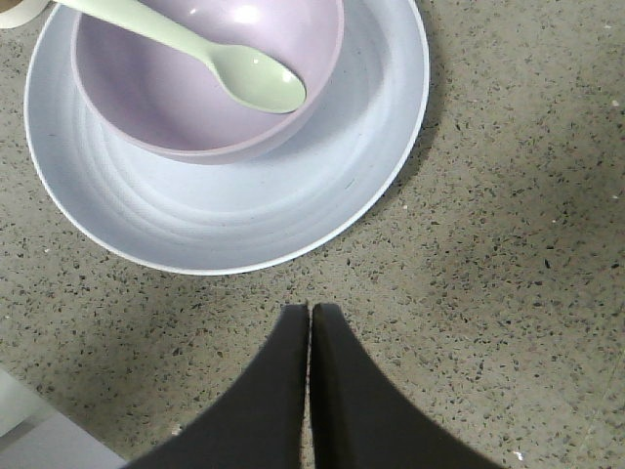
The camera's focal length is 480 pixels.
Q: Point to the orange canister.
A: I don't see an orange canister.
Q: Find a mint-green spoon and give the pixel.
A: (x=210, y=54)
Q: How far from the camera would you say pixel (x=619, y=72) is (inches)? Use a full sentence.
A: Seen from the camera, pixel (x=619, y=72) lies at a depth of 10.8 inches.
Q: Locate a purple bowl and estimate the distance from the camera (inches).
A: (x=186, y=107), 11.0 inches
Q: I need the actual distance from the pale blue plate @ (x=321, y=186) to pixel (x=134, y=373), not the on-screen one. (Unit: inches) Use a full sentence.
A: The 3D distance between the pale blue plate @ (x=321, y=186) and pixel (x=134, y=373) comes to 5.6 inches.
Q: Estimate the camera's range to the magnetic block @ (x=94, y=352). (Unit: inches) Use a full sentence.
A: The camera can't see the magnetic block from here.
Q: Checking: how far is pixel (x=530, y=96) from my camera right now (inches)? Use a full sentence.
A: From the viewpoint of this photo, pixel (x=530, y=96) is 10.8 inches away.
